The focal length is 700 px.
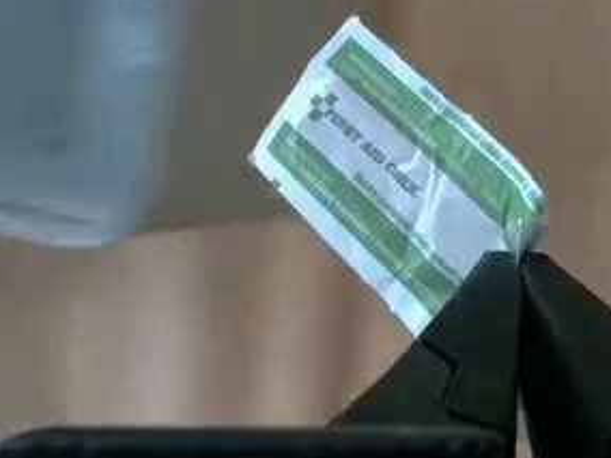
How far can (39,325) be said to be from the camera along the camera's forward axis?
350mm

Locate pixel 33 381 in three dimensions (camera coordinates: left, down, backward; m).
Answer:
(0.120, 0.068, -0.352)

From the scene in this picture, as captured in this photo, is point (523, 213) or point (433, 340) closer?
point (433, 340)

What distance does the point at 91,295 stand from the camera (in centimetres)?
33.0

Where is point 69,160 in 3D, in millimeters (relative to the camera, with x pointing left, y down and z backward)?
(93, -29, -306)

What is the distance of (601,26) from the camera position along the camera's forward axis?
19.5cm

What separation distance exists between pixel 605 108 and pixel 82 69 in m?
0.214

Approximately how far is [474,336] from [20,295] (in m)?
0.319

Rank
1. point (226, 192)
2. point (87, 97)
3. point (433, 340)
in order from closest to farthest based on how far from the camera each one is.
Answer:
point (433, 340) < point (226, 192) < point (87, 97)

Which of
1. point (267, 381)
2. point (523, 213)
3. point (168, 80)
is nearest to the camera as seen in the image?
point (523, 213)

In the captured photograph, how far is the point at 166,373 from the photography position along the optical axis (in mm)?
303

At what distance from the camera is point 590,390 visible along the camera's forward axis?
6.3 cm

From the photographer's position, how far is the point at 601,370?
0.216ft

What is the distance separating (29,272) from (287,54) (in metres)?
0.178

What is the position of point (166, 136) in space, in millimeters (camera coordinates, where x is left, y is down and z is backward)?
(37, -26, -204)

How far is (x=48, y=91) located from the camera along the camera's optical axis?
12.79 inches

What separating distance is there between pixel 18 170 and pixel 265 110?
0.119 meters

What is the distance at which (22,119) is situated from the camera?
0.319 meters

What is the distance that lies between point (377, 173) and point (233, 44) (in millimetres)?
122

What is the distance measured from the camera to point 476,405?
6.2 cm

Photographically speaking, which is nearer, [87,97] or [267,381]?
[267,381]

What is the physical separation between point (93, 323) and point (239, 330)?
0.081 metres

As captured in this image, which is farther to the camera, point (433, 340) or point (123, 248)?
point (123, 248)
